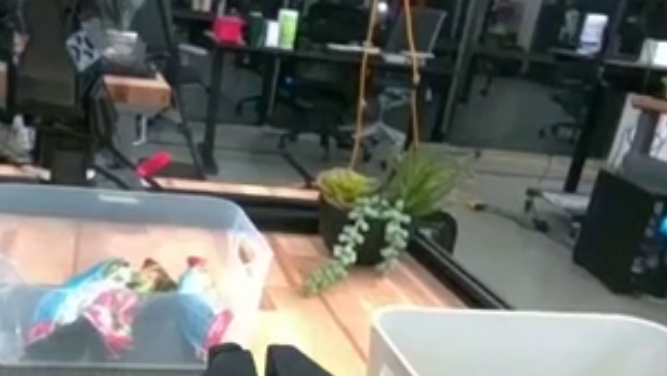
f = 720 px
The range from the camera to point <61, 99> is 2.1 ft.
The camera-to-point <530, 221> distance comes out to 13.4 ft.
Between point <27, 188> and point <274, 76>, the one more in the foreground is point <27, 188>.
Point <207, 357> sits 1.5 ft from the camera.
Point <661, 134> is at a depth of 12.5 ft.
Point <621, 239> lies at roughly 10.7 ft from the camera.
